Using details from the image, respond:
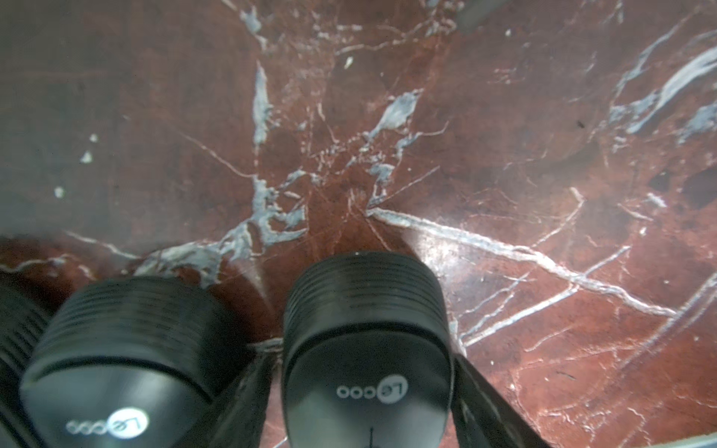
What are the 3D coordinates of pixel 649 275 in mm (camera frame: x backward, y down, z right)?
(-106, 21, 124)

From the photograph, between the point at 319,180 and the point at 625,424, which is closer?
the point at 319,180

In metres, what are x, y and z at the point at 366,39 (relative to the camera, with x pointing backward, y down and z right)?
(-0.078, -0.053, 0.003)

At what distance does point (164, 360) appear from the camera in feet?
0.226

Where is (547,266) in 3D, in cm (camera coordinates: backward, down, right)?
(-10.2, 1.7, 7.7)

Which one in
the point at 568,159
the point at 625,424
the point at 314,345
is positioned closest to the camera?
the point at 314,345

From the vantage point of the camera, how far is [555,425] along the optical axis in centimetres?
12.4

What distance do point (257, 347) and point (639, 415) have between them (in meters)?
0.190

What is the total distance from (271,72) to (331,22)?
0.076 ft

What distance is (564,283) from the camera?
0.342 ft

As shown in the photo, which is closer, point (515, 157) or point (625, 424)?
point (515, 157)

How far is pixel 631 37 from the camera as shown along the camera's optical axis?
82 mm

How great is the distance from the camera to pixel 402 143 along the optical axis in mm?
86

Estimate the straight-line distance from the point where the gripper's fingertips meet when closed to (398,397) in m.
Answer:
0.025

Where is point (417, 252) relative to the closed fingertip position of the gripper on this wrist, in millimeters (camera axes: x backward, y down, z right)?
(-1, -40, 23)

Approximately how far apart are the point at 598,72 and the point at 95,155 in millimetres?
168

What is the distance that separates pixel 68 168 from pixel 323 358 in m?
0.099

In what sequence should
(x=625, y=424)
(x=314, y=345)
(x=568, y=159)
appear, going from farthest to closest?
(x=625, y=424) → (x=568, y=159) → (x=314, y=345)

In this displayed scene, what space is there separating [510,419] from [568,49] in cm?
10.6

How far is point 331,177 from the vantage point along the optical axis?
3.44 inches

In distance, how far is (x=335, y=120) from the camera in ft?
0.272

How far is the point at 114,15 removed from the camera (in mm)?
72

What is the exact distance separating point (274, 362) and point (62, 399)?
0.192 feet

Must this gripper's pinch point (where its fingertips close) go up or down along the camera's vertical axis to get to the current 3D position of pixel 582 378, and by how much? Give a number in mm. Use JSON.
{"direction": "down", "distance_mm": 18}

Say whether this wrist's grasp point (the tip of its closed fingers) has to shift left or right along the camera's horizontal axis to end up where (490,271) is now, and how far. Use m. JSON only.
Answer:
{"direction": "right", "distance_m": 0.053}

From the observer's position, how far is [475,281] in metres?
0.101

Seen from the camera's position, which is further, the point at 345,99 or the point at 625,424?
the point at 625,424
